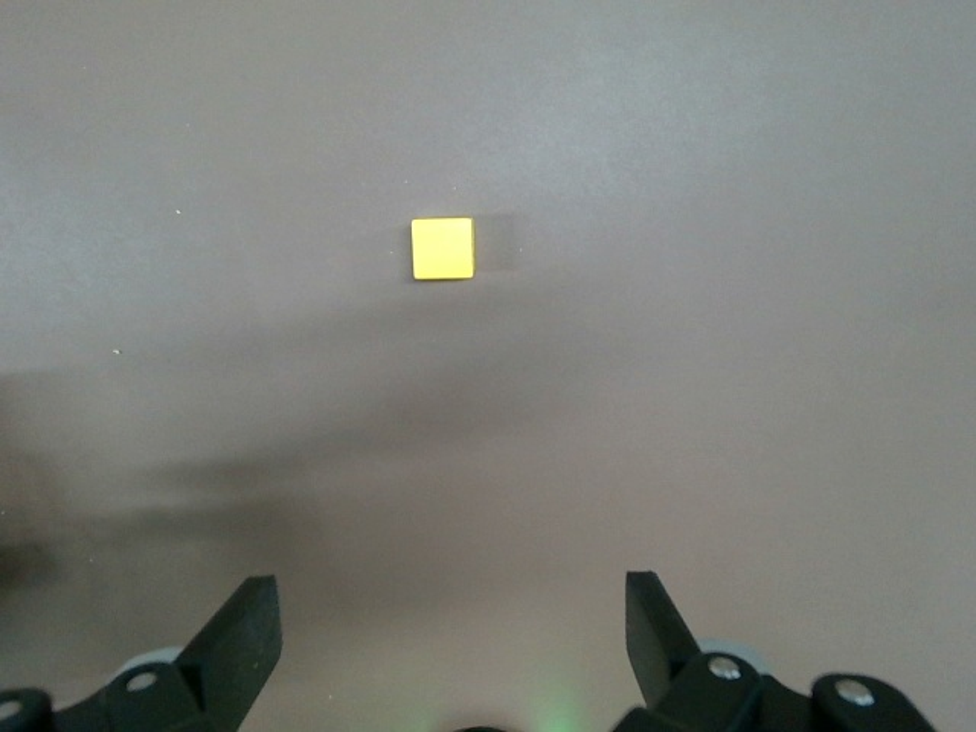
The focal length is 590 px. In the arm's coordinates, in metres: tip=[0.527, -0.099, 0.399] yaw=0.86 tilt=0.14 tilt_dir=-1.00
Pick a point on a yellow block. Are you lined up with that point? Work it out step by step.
Yellow block: pixel (443, 240)
Where the gripper would land: (492, 326)
Offset right in the image ≈ -0.040 m
Offset up in the image ≈ 0.082 m
Image right, in the arm's axes = (cos(yaw), sin(yaw)) = (cos(0.86), sin(0.86)) = (0.652, 0.758)
Image up, in the arm's axes = (-sin(yaw), cos(yaw)) = (-0.758, 0.652)
Move = offset right * image right + offset up * image up = -0.040 * (0.652, 0.758) + 0.082 * (-0.758, 0.652) = (-0.088, 0.023) m
Goal = tip + move = (0.527, -0.099) + (-0.088, 0.023) = (0.439, -0.076) m
Distance to move = sqrt((-0.088)^2 + 0.023^2) = 0.091 m
Lined up (within 0.02 m)? 0.091 >= 0.02, so no
